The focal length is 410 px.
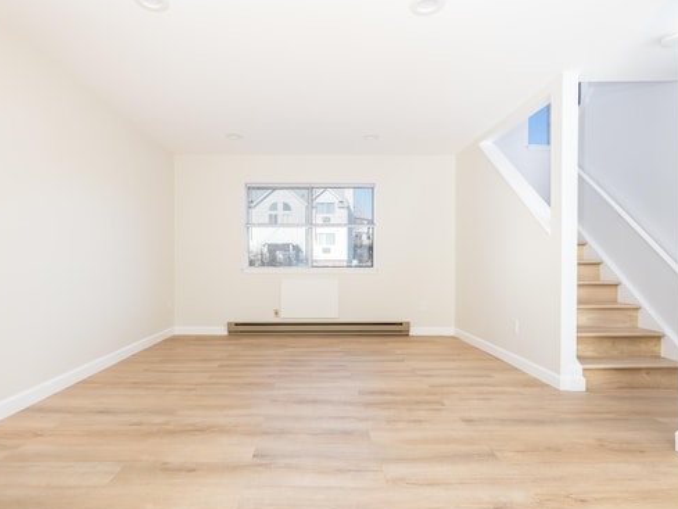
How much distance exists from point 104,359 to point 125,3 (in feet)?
8.58

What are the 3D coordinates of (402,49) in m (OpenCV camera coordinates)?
(0.39, -1.26, 2.63)

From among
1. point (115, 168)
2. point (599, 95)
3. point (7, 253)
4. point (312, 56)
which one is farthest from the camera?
point (599, 95)

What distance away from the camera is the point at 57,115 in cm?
274

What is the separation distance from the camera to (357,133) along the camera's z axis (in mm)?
4328

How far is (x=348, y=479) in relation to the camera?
1606 millimetres

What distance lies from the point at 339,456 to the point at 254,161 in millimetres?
4113

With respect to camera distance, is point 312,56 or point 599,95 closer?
point 312,56

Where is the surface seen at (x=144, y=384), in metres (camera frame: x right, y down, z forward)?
(-1.40, 0.94, 2.88)

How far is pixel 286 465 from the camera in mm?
1708

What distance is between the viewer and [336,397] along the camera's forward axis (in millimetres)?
2657

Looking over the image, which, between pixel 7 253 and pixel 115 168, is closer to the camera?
pixel 7 253

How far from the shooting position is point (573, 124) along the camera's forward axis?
9.75ft

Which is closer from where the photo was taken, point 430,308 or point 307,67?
point 307,67

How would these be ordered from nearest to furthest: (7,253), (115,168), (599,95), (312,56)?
(7,253), (312,56), (115,168), (599,95)

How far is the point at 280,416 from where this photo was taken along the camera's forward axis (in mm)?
2284

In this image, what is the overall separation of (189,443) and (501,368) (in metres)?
2.62

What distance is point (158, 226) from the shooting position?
4.61 metres

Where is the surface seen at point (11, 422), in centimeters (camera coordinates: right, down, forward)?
(-176, 90, 210)

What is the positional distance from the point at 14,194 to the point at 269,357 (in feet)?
7.76

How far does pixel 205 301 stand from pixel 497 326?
337 centimetres

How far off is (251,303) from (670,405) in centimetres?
404

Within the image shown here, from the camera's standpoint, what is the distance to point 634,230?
3.83m
